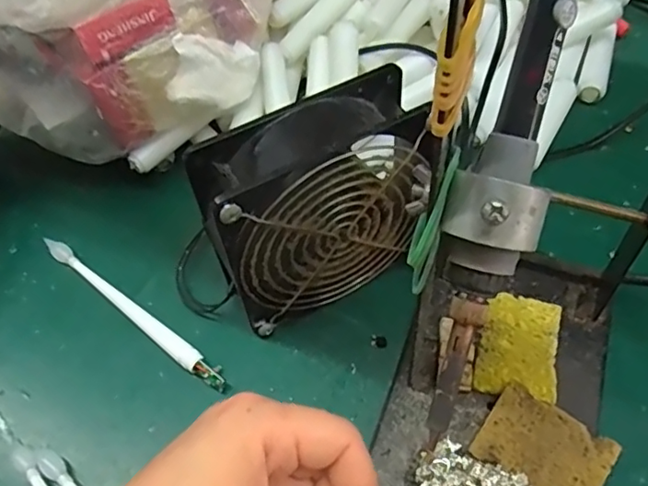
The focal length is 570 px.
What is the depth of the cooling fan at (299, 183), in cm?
30.1
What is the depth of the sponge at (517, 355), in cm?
30.3
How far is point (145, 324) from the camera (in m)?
0.337
